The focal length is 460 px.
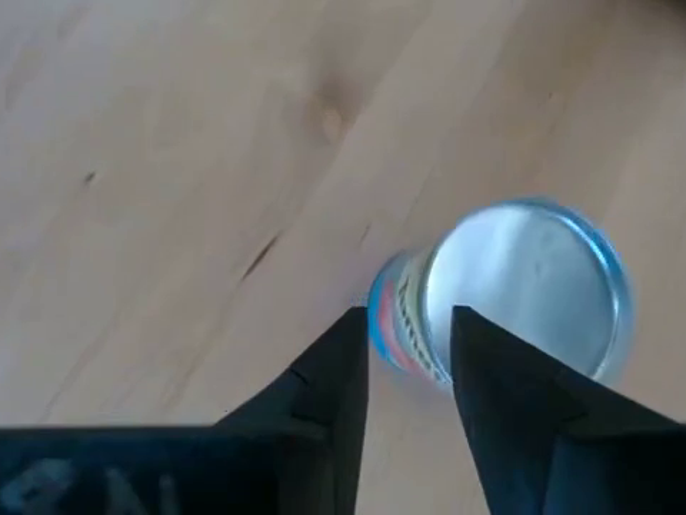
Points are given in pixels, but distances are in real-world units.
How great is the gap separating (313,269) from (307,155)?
59mm

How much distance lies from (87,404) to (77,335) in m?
0.031

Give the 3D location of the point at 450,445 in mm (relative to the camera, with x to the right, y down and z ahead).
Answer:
(53, 92, 223)

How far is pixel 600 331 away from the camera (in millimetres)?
140

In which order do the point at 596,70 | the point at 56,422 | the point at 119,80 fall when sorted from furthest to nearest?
the point at 596,70
the point at 119,80
the point at 56,422

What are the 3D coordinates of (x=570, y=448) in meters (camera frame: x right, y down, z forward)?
(0.028, 0.024, 0.056)

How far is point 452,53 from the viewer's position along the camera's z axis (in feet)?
0.828

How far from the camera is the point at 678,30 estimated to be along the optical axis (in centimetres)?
27.1

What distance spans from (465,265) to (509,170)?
0.129 meters

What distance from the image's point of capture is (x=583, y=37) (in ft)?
0.863

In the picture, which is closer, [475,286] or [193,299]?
[475,286]

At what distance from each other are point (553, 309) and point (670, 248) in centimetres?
16.3

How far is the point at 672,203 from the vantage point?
10.00 inches

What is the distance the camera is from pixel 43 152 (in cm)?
22.3

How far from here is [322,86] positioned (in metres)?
0.242

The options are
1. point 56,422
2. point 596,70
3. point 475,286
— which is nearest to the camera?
point 475,286

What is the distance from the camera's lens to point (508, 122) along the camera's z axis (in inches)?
9.84

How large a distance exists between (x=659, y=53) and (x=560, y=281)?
0.720ft

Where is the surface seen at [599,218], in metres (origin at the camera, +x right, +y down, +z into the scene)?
(0.142, -0.022, 0.248)

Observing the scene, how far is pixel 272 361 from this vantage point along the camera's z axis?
220mm

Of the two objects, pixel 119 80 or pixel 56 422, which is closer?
pixel 56 422

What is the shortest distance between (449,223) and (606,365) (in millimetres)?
115
